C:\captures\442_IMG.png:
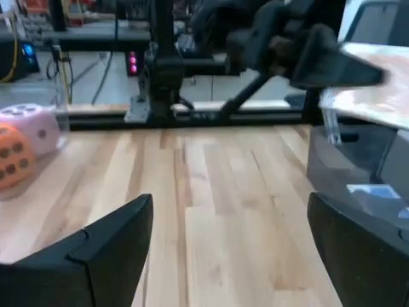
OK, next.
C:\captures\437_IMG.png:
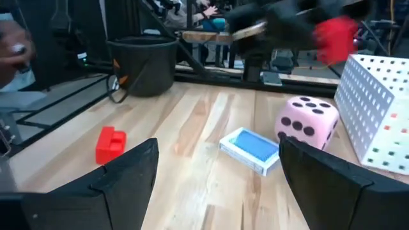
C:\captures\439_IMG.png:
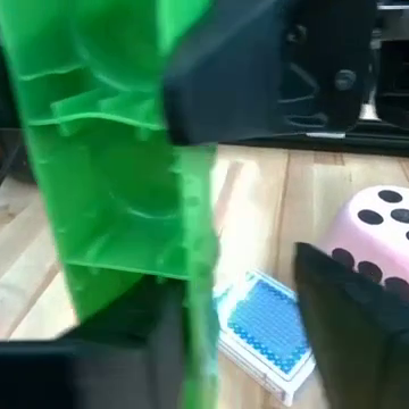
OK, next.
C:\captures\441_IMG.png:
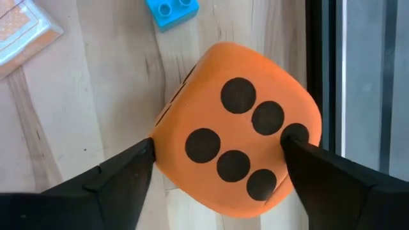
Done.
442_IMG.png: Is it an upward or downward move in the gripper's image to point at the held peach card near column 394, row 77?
Up.
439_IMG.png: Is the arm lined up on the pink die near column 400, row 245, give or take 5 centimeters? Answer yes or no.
No.
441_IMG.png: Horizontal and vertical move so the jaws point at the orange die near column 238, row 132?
Right 0.5 centimeters, up 1.4 centimeters.
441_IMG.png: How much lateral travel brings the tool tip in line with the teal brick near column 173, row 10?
Left 2.9 centimeters.
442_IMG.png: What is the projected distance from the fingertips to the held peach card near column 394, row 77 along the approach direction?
Around 15.0 centimeters.
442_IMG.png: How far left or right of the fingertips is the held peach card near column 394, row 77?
Right 15.1 centimeters.
